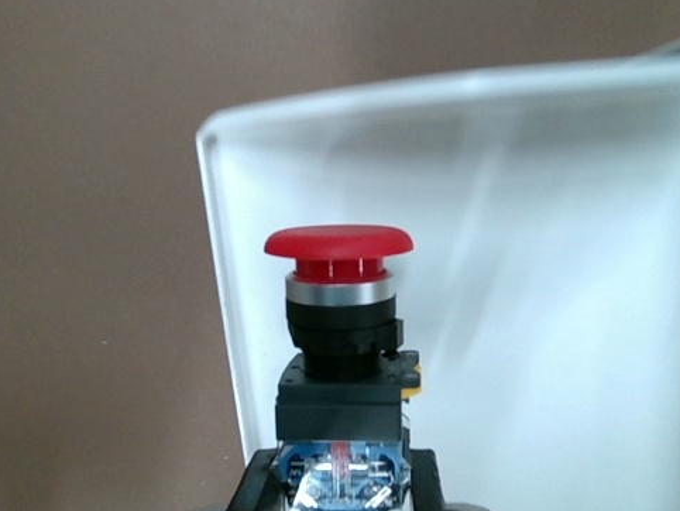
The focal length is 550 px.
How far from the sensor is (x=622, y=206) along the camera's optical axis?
10.94 inches

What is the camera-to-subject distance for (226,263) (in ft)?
1.09

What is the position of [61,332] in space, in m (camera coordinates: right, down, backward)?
(-0.173, 0.048, -0.351)

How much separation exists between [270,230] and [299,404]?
0.612ft

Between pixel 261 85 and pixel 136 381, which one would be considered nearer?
pixel 261 85

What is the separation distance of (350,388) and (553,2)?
11.28 inches

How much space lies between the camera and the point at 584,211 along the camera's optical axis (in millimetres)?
281

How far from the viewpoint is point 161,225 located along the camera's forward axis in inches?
13.39

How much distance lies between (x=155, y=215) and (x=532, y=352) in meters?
0.24

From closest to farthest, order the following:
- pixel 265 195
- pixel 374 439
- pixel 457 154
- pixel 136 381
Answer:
pixel 374 439, pixel 457 154, pixel 265 195, pixel 136 381

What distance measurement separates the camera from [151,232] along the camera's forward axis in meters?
0.34

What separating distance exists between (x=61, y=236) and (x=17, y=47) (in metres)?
0.11

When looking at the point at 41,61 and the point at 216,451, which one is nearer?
the point at 41,61

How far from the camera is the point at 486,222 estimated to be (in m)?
0.29

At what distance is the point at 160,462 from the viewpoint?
0.37m

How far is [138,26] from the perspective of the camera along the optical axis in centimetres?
31.9

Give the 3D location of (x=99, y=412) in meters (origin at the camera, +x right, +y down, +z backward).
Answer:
(-0.156, 0.103, -0.362)

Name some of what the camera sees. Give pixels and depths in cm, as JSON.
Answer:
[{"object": "red button", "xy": [339, 308], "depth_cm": 13.9}]
